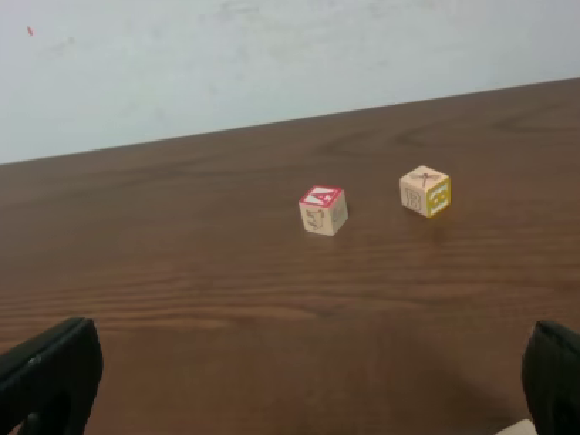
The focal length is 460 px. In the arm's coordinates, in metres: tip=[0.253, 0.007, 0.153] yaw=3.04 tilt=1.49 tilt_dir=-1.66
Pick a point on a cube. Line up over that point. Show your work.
Cube: at (323, 209)
Where the gripper would land: below the picture
Offset right in the picture ≈ -0.010 m
Offset up in the picture ≈ 0.250 m
Picture right, in the arm's axes = (cos(yaw), sin(yaw)) = (cos(3.04), sin(3.04)) = (-0.995, 0.101)
Picture up, in the arm's axes = (-sin(yaw), cos(yaw)) = (-0.101, -0.995)
Move = offset right × picture right + offset up × picture up = -0.010 × (-0.995, 0.101) + 0.250 × (-0.101, -0.995) = (-0.015, -0.250) m
New position = tip + move = (0.253, 0.007) + (-0.015, -0.250) = (0.238, -0.243) m
Length of the move = √((-0.015)² + (-0.250)²) = 0.250 m
Lined up before moving (within 0.02 m)? 0.250 ≥ 0.02, so no
